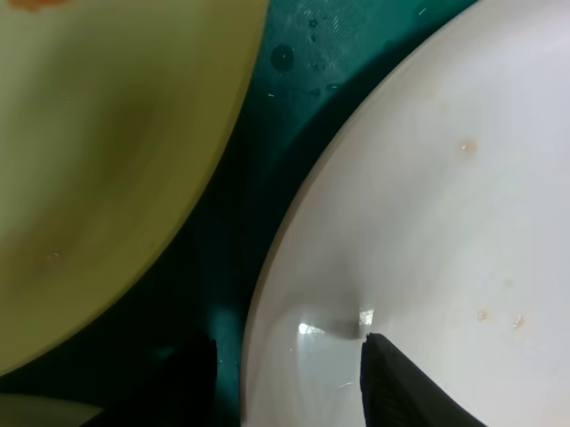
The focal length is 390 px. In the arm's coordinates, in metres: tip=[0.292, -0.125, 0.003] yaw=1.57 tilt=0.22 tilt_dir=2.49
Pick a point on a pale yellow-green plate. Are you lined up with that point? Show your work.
Pale yellow-green plate: pixel (122, 96)
Spot straight below the gripper: (284, 343)
Error right in the picture ≈ -0.034 m
Error up in the picture ≈ 0.060 m
Picture right, in the arm's axes = (cos(yaw), sin(yaw)) = (cos(1.57), sin(1.57)) = (0.001, 1.000)
Picture up, in the arm's axes = (-sin(yaw), cos(yaw)) = (-1.000, 0.001)
Move = error right × picture right + error up × picture up = -0.034 × (0.001, 1.000) + 0.060 × (-1.000, 0.001) = (-0.060, -0.034) m
Target = tip + move = (0.292, -0.125) + (-0.060, -0.034) = (0.232, -0.159) m
Length of the move = √((-0.060)² + (-0.034)²) = 0.069 m
Lined up (within 0.02 m)? 0.069 ≥ 0.02, so no
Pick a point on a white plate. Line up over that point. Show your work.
White plate: pixel (475, 221)
Spot straight below the gripper: (284, 343)
Error right in the picture ≈ 0.051 m
Error up in the picture ≈ 0.030 m
Picture right, in the arm's axes = (cos(yaw), sin(yaw)) = (cos(1.57), sin(1.57)) = (0.001, 1.000)
Picture up, in the arm's axes = (-sin(yaw), cos(yaw)) = (-1.000, 0.001)
Move = error right × picture right + error up × picture up = 0.051 × (0.001, 1.000) + 0.030 × (-1.000, 0.001) = (-0.030, 0.051) m
Target = tip + move = (0.292, -0.125) + (-0.030, 0.051) = (0.262, -0.074) m
Length of the move = √((-0.030)² + 0.051²) = 0.059 m
Already lined up (within 0.02 m)? 0.059 ≥ 0.02, so no
